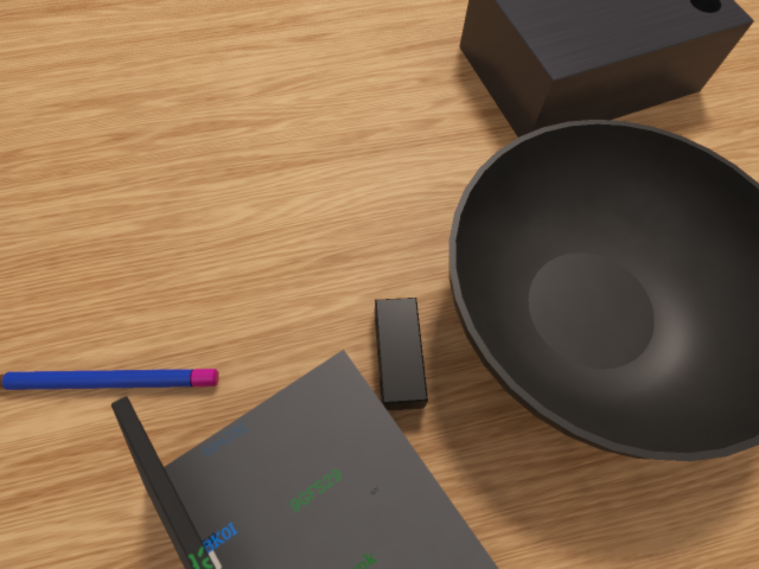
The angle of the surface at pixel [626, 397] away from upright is 58°.
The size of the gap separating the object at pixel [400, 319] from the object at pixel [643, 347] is 0.9 inches.
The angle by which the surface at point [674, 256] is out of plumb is 57°.
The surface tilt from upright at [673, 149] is 8°.
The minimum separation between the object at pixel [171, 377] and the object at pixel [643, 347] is 4.7 inches.
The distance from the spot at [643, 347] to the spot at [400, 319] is 5.0 inches.
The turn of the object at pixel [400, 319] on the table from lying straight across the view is 86°.
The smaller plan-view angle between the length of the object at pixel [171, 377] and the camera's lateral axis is 1°.
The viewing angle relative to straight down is 25°.
